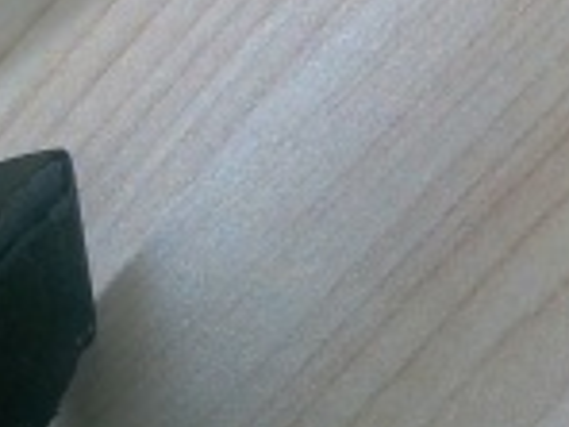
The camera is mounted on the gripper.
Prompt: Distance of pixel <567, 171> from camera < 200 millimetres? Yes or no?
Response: yes

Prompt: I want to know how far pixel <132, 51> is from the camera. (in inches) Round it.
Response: 5 inches

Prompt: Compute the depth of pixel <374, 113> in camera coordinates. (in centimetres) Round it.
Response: 11 centimetres

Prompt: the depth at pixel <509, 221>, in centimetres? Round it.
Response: 10 centimetres

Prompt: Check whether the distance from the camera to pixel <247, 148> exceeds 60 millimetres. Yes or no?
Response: yes

